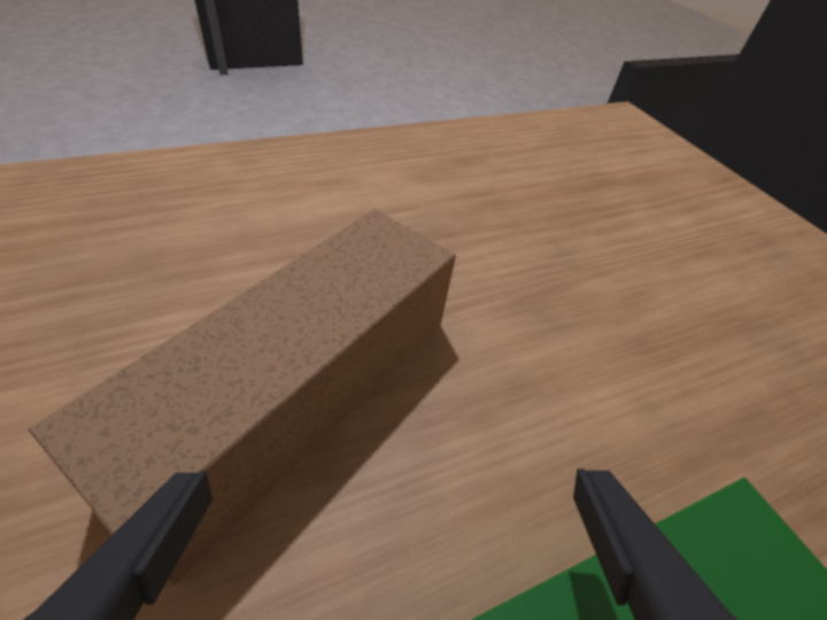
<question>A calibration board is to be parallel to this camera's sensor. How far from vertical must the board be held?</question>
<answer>Around 48°.</answer>
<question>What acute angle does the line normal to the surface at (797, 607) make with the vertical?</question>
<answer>Around 0°.</answer>
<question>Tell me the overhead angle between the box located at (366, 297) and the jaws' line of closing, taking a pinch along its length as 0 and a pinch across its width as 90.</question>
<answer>Around 52°.</answer>
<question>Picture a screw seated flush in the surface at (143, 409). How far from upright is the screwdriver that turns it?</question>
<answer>Around 0°.</answer>
